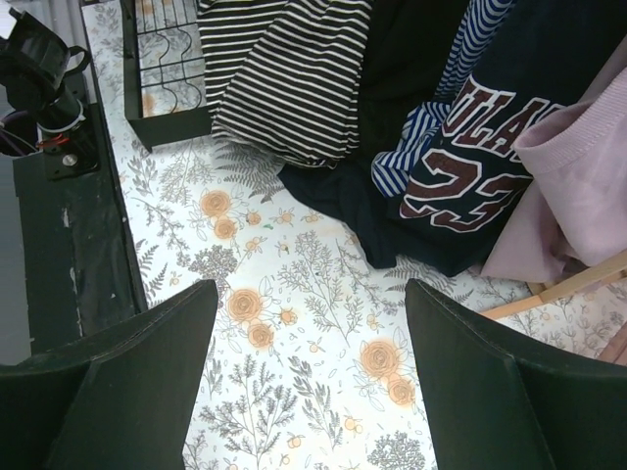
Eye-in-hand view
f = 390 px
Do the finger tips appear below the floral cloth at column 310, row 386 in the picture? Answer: No.
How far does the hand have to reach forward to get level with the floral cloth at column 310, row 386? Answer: Approximately 6.9 cm.
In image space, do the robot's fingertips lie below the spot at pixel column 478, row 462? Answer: No.
